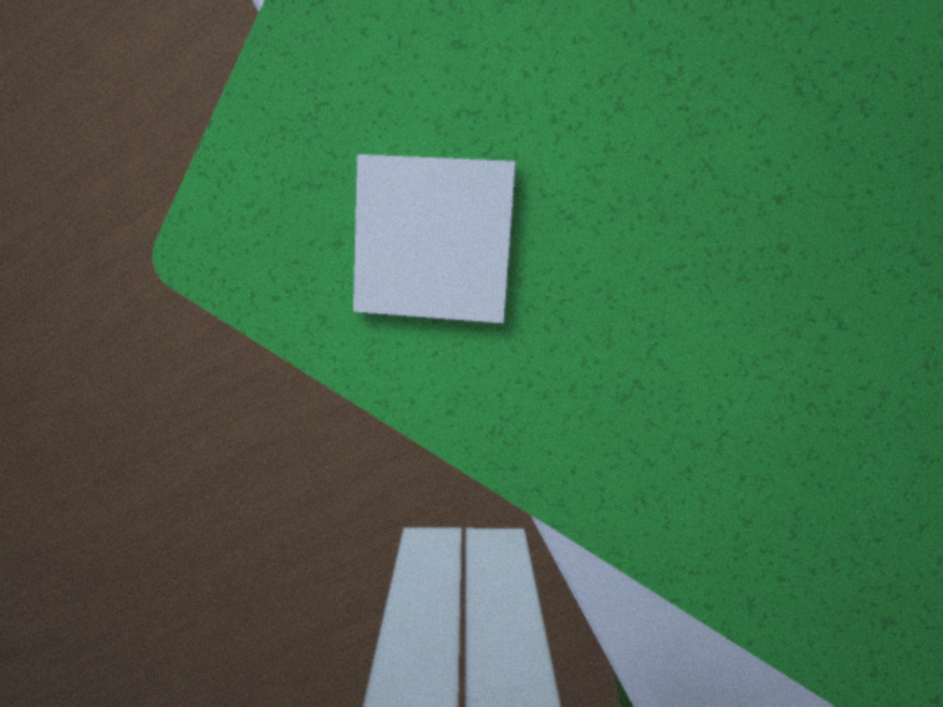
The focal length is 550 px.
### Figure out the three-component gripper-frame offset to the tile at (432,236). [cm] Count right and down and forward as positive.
-1.1, -6.3, 9.2

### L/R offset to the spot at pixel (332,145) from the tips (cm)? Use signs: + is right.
-4.6

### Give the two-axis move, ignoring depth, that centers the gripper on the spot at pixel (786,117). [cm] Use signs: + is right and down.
10.0, -9.9

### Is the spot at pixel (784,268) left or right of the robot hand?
right

